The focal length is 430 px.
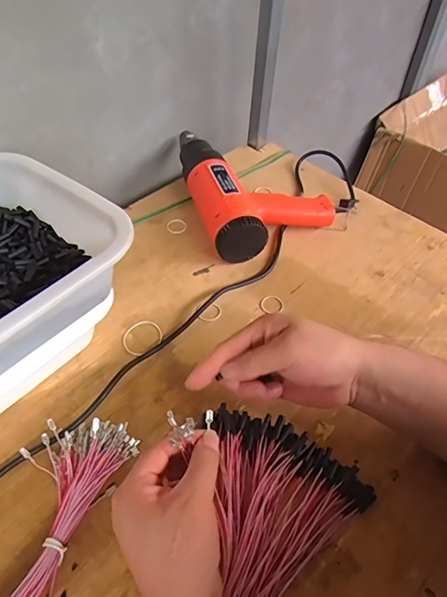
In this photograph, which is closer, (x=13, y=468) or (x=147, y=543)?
(x=147, y=543)

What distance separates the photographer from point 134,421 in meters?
0.430

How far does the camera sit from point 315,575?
35.8 centimetres

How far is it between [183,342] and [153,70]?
0.431m

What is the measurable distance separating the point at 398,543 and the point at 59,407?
0.344 meters

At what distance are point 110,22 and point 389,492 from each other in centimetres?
64.3

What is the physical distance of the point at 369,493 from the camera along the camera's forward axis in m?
0.391

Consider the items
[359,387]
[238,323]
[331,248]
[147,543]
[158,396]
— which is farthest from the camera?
[331,248]

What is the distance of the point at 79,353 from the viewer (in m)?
0.483

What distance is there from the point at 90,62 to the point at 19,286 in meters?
0.347

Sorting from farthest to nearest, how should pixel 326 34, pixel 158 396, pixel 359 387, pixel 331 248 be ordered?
1. pixel 326 34
2. pixel 331 248
3. pixel 158 396
4. pixel 359 387

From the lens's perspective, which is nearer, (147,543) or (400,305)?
(147,543)

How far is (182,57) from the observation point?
680mm

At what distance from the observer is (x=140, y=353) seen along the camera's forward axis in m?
0.490

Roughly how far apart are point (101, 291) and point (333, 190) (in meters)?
0.456

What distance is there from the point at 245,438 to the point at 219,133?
0.592 metres

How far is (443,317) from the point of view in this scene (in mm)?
541

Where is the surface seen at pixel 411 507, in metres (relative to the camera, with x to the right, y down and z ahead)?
(0.171, 0.190, 0.389)

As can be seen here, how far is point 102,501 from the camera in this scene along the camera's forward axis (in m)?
0.386

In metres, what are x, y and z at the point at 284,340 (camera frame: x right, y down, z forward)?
(0.052, 0.035, 0.364)

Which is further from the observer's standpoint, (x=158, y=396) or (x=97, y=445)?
(x=158, y=396)

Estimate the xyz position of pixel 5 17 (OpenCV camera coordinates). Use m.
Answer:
(-0.237, -0.305, 0.465)

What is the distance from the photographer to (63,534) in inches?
13.93
